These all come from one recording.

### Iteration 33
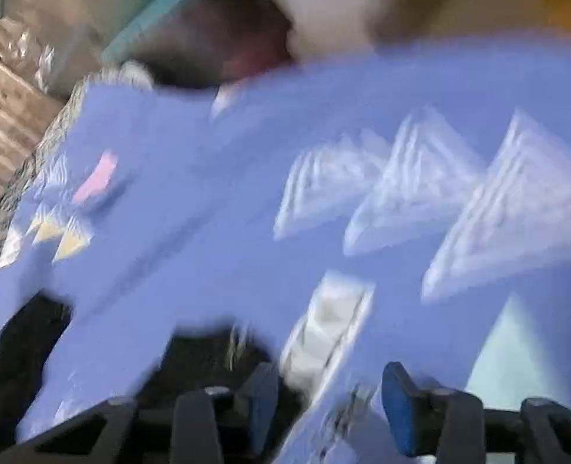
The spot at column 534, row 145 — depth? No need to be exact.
The camera is 18 cm from the spot at column 534, row 145.

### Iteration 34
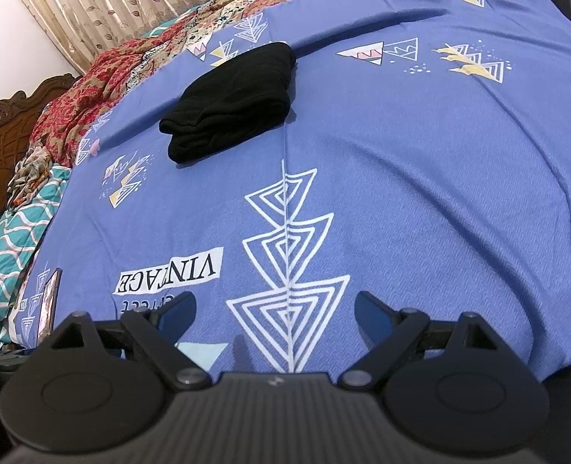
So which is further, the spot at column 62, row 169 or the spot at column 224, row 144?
The spot at column 62, row 169, by depth.
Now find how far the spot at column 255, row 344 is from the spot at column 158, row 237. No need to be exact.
Approximately 18 cm.
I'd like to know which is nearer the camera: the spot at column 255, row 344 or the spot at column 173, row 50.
The closer one is the spot at column 255, row 344.
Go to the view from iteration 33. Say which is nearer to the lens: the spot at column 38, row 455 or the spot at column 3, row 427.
The spot at column 38, row 455, by the look of it.
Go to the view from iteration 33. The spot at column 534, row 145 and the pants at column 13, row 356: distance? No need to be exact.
I'd say 60 cm.

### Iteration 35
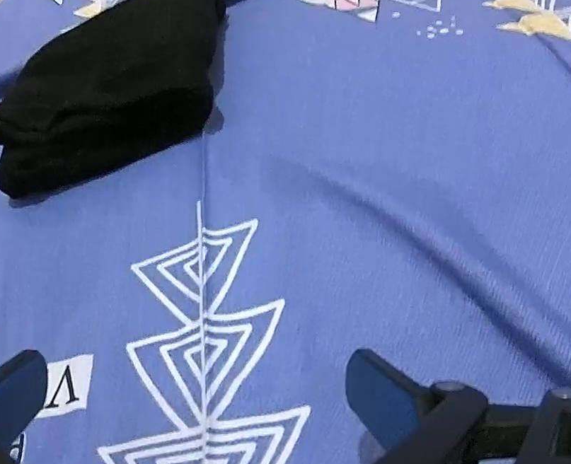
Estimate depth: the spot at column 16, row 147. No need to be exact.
Roughly 34 cm.
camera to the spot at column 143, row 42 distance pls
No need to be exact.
Its depth is about 36 cm.
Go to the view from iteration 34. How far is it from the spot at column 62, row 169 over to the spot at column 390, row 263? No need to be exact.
About 97 cm.
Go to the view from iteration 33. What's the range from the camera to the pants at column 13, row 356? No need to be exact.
About 47 cm from the camera.
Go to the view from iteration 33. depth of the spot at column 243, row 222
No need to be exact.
The spot at column 243, row 222 sits about 30 cm away.
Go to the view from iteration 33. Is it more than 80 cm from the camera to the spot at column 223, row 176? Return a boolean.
false
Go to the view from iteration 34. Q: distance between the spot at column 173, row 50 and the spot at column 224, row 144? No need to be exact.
It comes to 48 cm.
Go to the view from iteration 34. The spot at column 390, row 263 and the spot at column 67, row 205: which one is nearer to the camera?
I'd say the spot at column 390, row 263.
